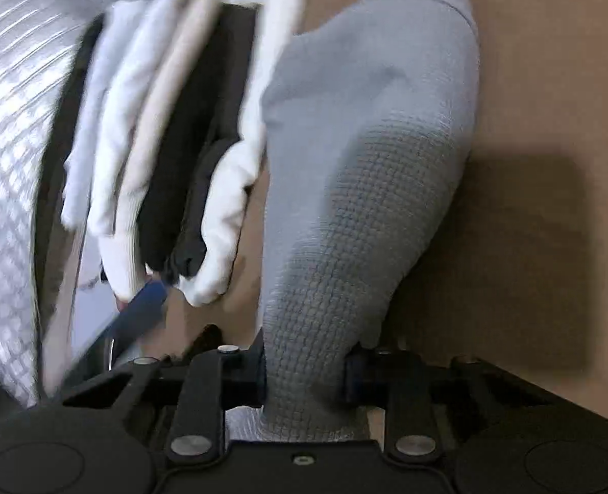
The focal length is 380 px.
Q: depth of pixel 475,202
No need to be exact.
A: About 18cm
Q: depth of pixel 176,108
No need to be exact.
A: About 35cm
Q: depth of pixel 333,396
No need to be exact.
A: About 10cm
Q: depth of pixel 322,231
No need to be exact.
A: About 10cm
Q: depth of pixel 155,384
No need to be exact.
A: About 8cm
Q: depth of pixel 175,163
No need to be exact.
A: About 37cm
